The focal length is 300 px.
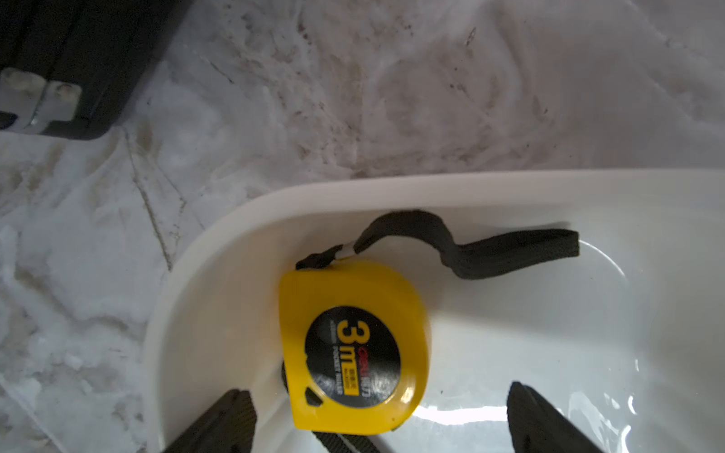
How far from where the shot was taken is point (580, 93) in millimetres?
105

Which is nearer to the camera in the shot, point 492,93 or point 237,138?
point 492,93

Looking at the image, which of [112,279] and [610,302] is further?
[112,279]

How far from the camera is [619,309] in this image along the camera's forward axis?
0.355ft

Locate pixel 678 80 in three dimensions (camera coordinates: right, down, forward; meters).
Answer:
(0.108, -0.047, 0.098)

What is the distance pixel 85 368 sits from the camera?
0.170 meters

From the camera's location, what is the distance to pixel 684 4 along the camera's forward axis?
9.5 centimetres

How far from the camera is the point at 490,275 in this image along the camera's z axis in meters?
0.111

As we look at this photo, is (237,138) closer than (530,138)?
No

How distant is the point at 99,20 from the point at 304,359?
0.418 ft

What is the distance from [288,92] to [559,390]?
0.157m

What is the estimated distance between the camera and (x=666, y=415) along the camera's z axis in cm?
10.9

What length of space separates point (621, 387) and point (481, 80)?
0.122 m

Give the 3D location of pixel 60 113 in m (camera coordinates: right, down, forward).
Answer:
(-0.110, -0.039, 0.119)

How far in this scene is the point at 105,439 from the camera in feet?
0.569

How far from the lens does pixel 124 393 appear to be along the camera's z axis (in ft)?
0.546

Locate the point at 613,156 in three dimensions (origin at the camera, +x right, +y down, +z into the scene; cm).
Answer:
(9.1, -2.4, 10.5)

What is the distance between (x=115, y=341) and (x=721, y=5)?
0.922ft

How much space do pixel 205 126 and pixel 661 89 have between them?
17.5 centimetres

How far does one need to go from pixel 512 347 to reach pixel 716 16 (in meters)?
0.125

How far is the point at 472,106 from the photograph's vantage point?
0.113 m
